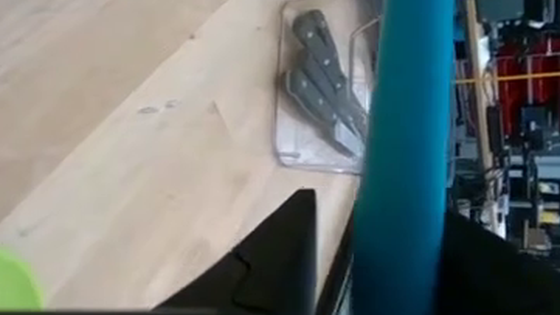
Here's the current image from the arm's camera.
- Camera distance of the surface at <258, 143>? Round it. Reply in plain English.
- Measured from the camera, the surface at <258, 143> is 16 inches away.
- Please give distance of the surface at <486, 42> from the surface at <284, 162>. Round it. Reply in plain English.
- The 3D distance between the surface at <486, 42> and the surface at <284, 162> comes to 89 inches.
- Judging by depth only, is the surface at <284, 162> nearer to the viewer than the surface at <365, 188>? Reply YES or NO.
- NO
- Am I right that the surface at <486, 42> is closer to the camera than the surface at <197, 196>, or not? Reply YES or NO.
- NO
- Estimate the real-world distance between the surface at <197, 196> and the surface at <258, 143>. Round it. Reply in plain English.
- distance from the surface at <197, 196> to the surface at <258, 143> is roughly 3 inches
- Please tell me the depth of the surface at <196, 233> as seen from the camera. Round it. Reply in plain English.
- The surface at <196, 233> has a depth from the camera of 13 inches.
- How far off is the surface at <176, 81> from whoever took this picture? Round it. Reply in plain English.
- The image puts the surface at <176, 81> at a depth of 12 inches.
